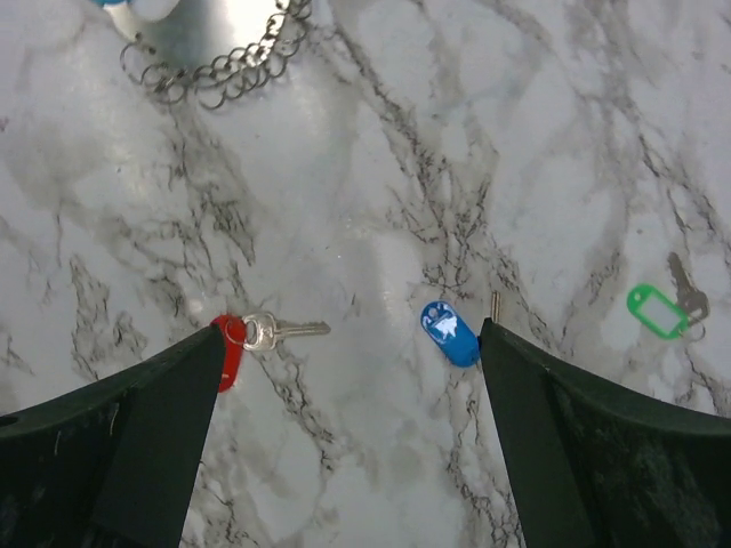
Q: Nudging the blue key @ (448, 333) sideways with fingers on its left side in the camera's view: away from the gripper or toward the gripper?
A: away from the gripper
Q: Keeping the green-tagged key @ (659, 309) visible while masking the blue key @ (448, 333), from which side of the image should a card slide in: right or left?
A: left
